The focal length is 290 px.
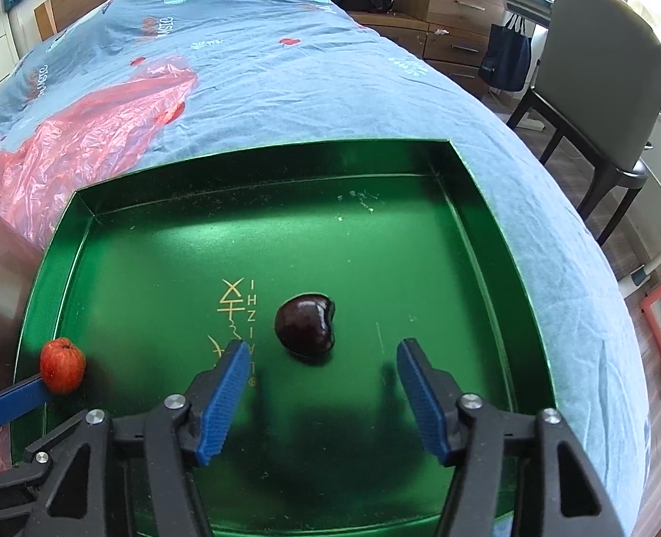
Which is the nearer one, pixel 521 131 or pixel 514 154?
pixel 514 154

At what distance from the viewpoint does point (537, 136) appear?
123.0 cm

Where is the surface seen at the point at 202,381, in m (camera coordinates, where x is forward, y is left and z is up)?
(0.087, 0.043, -0.038)

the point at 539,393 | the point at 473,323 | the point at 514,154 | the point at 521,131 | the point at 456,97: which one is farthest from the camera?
the point at 521,131

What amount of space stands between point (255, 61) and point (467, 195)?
1.249ft

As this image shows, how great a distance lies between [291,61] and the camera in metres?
0.344

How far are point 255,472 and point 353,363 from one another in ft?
0.237

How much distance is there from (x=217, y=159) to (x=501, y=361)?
21.2 cm

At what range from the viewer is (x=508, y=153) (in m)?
0.222

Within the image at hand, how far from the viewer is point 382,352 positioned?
0.456ft

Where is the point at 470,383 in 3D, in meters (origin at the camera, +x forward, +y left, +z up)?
(0.128, -0.071, -0.058)

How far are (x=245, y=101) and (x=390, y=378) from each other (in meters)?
0.293

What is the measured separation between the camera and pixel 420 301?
0.500 ft

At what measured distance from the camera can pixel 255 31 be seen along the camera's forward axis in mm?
485

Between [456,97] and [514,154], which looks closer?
[514,154]

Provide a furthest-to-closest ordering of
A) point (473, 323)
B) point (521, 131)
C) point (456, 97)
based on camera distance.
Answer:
point (521, 131)
point (456, 97)
point (473, 323)

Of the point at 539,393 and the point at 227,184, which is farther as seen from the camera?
the point at 227,184

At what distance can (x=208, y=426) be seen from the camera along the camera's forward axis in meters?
0.070

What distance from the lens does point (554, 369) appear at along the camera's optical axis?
0.123 m

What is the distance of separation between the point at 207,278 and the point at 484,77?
1.508m

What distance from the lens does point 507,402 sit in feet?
0.398

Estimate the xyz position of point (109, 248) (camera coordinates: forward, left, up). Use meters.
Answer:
(0.172, 0.164, 0.015)

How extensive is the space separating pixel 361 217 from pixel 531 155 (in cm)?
23.7
